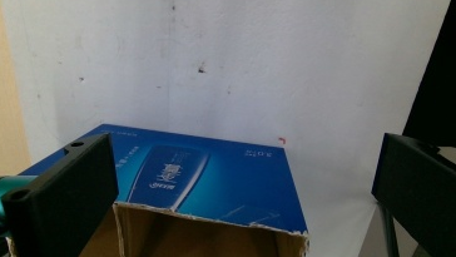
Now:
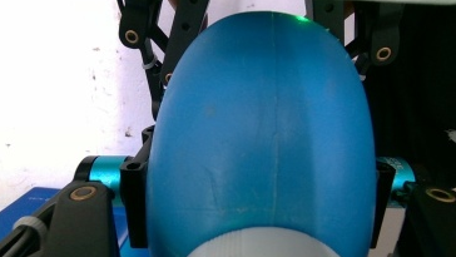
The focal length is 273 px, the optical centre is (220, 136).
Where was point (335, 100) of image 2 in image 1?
out of view
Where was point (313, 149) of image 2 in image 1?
out of view
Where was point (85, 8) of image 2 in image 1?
out of view
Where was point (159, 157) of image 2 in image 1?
moved
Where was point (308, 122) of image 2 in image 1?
out of view
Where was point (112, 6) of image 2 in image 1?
out of view
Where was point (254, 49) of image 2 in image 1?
out of view
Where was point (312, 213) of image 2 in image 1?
out of view
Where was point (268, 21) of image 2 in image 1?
out of view
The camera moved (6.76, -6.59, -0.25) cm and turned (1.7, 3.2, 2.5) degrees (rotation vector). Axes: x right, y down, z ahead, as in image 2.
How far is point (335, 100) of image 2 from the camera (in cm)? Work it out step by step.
Match in image 1: out of view, so can't triangulate
Depth ≈ 6.9 cm
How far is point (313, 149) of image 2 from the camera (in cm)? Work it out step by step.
Match in image 1: out of view, so can't triangulate
Depth ≈ 6.5 cm
